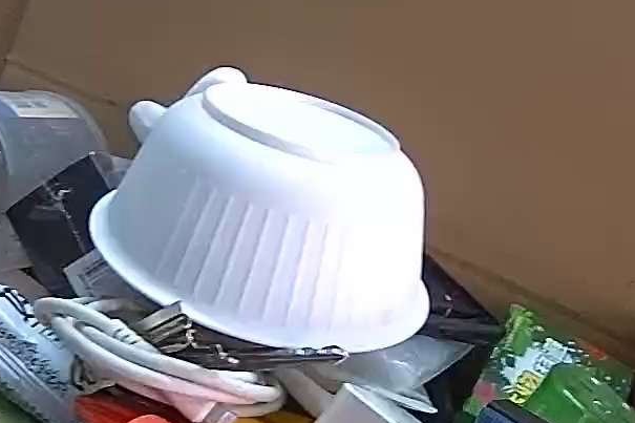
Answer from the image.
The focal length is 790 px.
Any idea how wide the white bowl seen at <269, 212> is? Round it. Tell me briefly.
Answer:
Best guess: 4 inches.
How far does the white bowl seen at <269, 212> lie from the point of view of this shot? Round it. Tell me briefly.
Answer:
9 inches, roughly.
